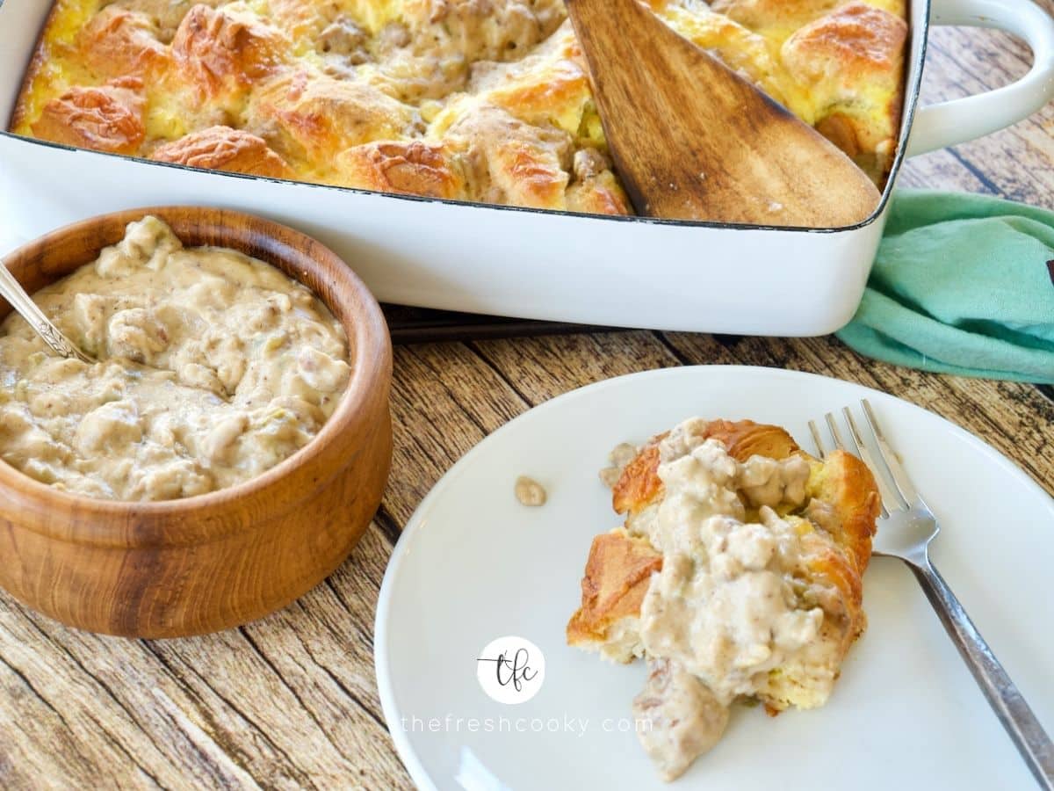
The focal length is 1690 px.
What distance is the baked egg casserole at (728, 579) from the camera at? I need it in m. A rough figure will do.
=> 0.55 m
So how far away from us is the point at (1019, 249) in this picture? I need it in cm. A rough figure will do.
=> 73 cm
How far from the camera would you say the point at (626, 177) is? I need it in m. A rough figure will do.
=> 0.71 m
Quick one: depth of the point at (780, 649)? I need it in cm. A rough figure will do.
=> 55 cm
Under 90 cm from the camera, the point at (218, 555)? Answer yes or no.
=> Yes
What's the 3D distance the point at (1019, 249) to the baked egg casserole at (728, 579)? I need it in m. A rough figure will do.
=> 0.26 m
